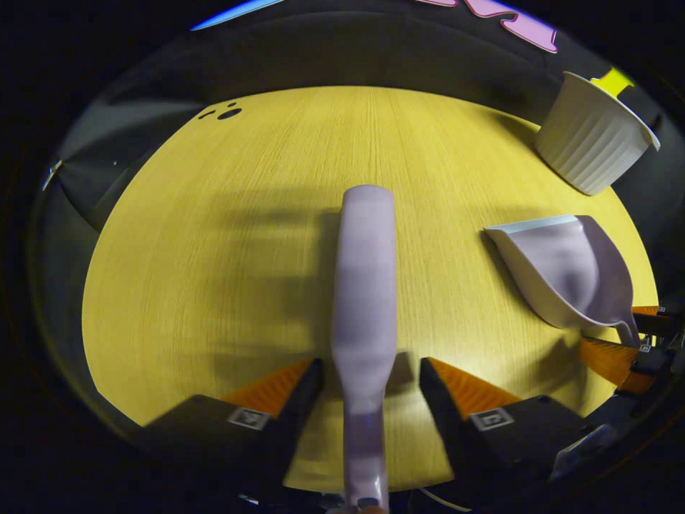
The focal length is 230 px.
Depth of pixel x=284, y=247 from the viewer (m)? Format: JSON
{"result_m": 0.196}
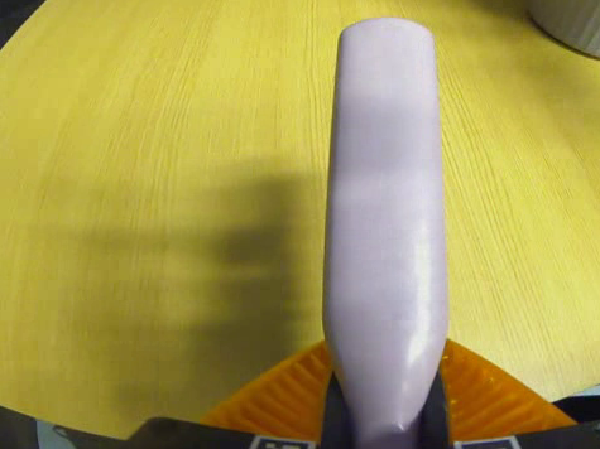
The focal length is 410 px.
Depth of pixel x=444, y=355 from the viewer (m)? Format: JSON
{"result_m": 0.123}
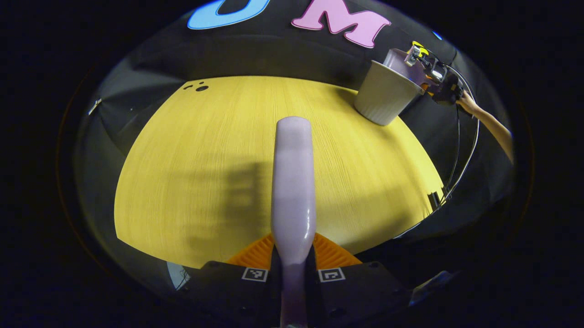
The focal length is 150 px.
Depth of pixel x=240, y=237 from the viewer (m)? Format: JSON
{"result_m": 0.193}
